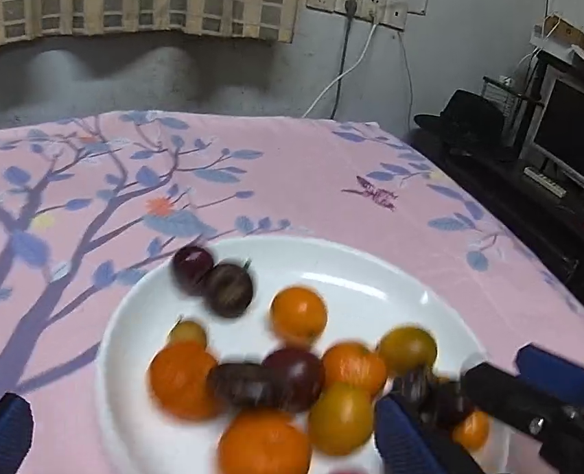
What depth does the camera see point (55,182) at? 14.8 in
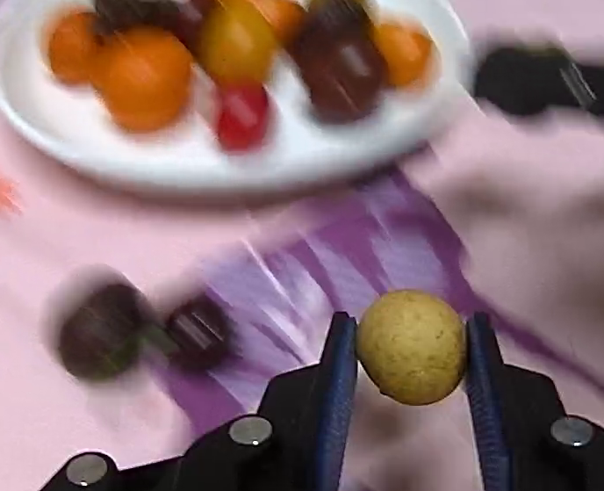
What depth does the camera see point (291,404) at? 3.6 in
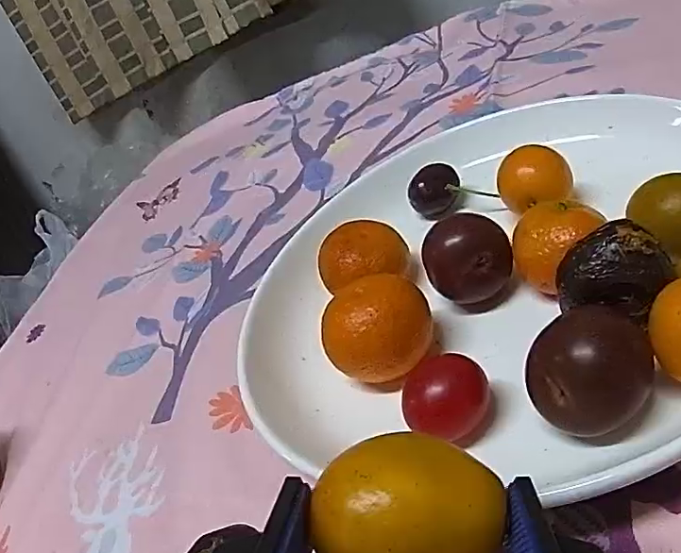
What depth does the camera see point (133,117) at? 52.7 in
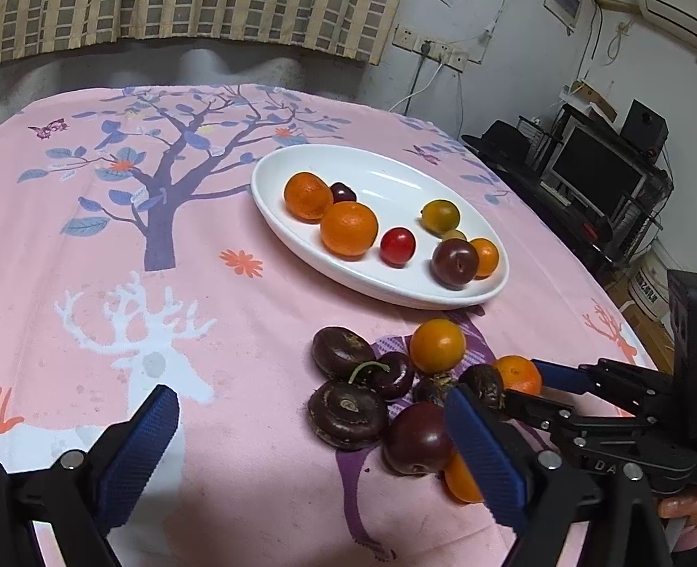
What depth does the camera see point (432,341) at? 8.0 in
